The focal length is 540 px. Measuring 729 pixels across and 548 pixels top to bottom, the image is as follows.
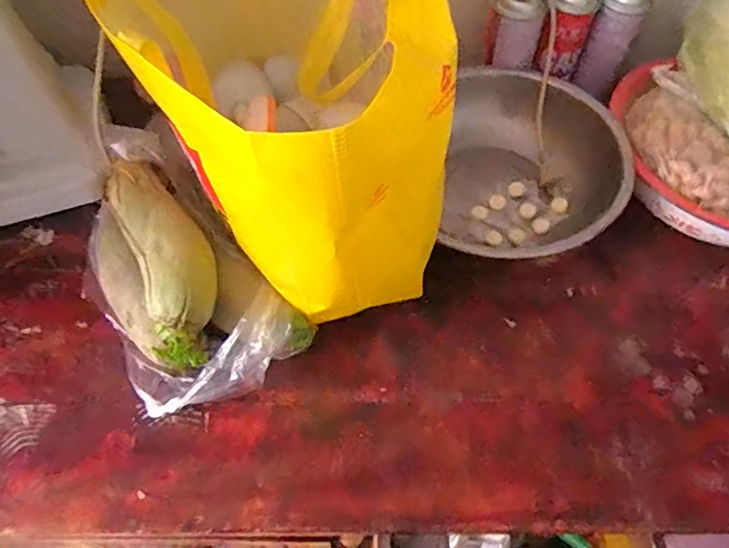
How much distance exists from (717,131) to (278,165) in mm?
504

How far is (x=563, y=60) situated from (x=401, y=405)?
0.501m

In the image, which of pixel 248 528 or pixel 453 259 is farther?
pixel 453 259

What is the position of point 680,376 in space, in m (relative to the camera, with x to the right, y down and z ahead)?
(0.332, 0.107, 0.567)

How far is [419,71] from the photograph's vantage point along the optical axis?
0.400 metres

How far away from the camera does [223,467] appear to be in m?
0.510

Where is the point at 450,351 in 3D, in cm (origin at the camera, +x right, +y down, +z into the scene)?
(9.3, 8.4, 58.1)

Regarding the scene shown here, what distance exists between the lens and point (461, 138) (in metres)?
0.695

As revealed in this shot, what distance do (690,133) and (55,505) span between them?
0.750 meters

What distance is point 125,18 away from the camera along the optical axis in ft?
1.721

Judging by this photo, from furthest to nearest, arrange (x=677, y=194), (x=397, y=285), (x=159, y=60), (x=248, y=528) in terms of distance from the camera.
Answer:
(x=677, y=194)
(x=397, y=285)
(x=248, y=528)
(x=159, y=60)

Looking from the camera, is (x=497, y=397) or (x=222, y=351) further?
(x=497, y=397)

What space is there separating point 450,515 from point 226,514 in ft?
0.667

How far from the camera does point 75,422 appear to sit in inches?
21.37

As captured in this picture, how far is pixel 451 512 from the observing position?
491 mm

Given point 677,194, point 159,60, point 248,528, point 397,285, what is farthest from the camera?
point 677,194

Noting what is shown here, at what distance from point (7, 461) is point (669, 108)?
796 millimetres

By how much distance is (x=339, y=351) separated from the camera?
22.53 inches

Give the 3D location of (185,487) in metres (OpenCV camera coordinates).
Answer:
(-0.166, 0.197, 0.499)

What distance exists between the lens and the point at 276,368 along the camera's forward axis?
559 mm

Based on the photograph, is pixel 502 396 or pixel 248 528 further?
pixel 502 396

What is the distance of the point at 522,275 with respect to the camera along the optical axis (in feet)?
2.079

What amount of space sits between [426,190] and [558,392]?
0.835ft
